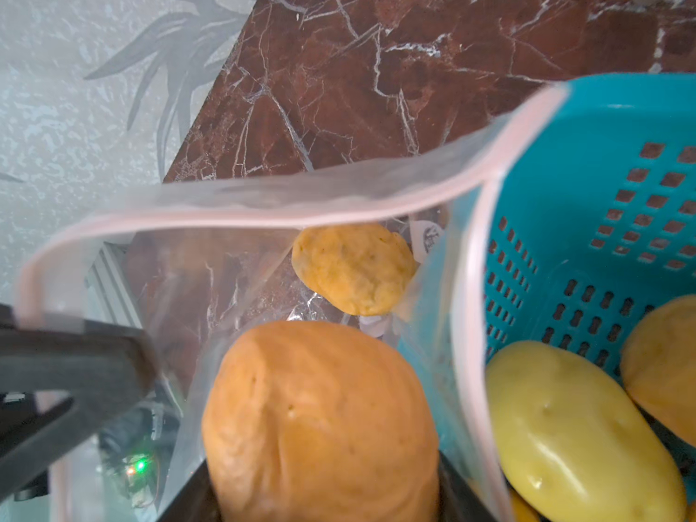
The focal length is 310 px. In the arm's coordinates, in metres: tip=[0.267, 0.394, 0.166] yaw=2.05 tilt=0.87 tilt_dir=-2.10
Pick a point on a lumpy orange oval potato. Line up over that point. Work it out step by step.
Lumpy orange oval potato: pixel (319, 429)
Going straight down, the gripper lands at: (325, 461)
Error right in the image ≈ 0.016 m
Error up in the image ≈ 0.014 m
Image right, in the arm's axes = (cos(yaw), sin(yaw)) = (cos(2.05), sin(2.05)) = (-0.461, 0.887)
Image up, in the arm's axes = (-sin(yaw), cos(yaw)) = (-0.887, -0.461)
Move = error right * image right + error up * image up = 0.016 * (-0.461, 0.887) + 0.014 * (-0.887, -0.461) = (-0.020, 0.008) m
Goal = tip + move = (0.267, 0.394) + (-0.020, 0.008) = (0.247, 0.402) m
Length of the move = sqrt((-0.020)^2 + 0.008^2) = 0.022 m
Lined up before the move (within 0.02 m)? 0.022 >= 0.02, so no
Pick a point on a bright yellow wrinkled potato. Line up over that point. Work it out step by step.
Bright yellow wrinkled potato: pixel (586, 463)
Going straight down, the gripper lands at: (325, 461)
Error right in the image ≈ 0.072 m
Error up in the image ≈ -0.011 m
Image right, in the arm's axes = (cos(yaw), sin(yaw)) = (cos(2.05), sin(2.05)) = (-0.461, 0.887)
Image up, in the arm's axes = (-sin(yaw), cos(yaw)) = (-0.887, -0.461)
Move = error right * image right + error up * image up = 0.072 * (-0.461, 0.887) + (-0.011) * (-0.887, -0.461) = (-0.023, 0.069) m
Goal = tip + move = (0.267, 0.394) + (-0.023, 0.069) = (0.244, 0.463) m
Length of the move = sqrt((-0.023)^2 + 0.069^2) = 0.073 m
Lined up before the move (within 0.02 m)? 0.073 >= 0.02, so no
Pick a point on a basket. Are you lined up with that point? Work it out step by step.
Basket: pixel (639, 208)
Going straight down, the gripper lands at: (325, 461)
Error right in the image ≈ 0.105 m
Error up in the image ≈ 0.091 m
Image right, in the arm's axes = (cos(yaw), sin(yaw)) = (cos(2.05), sin(2.05)) = (-0.461, 0.887)
Image up, in the arm's axes = (-sin(yaw), cos(yaw)) = (-0.887, -0.461)
Move = error right * image right + error up * image up = 0.105 * (-0.461, 0.887) + 0.091 * (-0.887, -0.461) = (-0.129, 0.051) m
Goal = tip + move = (0.267, 0.394) + (-0.129, 0.051) = (0.138, 0.445) m
Length of the move = sqrt((-0.129)^2 + 0.051^2) = 0.139 m
Lined up (within 0.02 m)? 0.139 >= 0.02, so no
